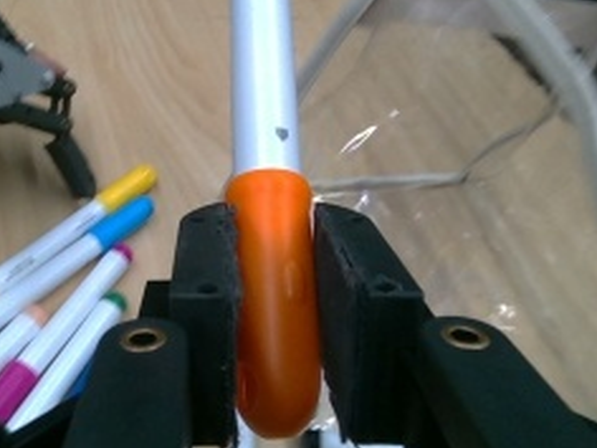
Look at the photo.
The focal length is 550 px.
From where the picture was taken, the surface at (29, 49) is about 253 mm away.
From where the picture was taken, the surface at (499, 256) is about 419 mm away.
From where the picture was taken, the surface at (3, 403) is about 244 mm away.
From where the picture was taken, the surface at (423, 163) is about 456 mm away.
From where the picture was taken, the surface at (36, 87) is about 242 mm away.
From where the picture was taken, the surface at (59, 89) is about 310 mm away.
